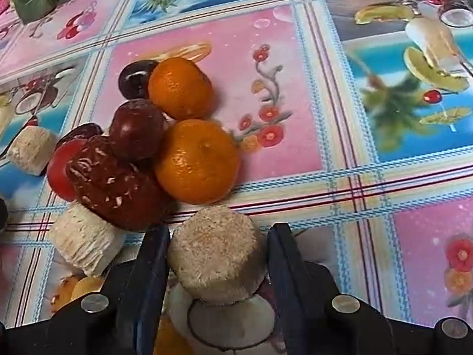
Query: Should someone behind the camera, looking the same way, grab the brown fruit seen at [138, 126] with their left or right hand to avoid reaching across their body?
(a) right
(b) left
Result: b
Query: If a grasp were aimed at the exact centre of this view, on which side of the gripper would the brown fruit seen at [138, 126] be, right or left?
(a) right
(b) left
Result: b
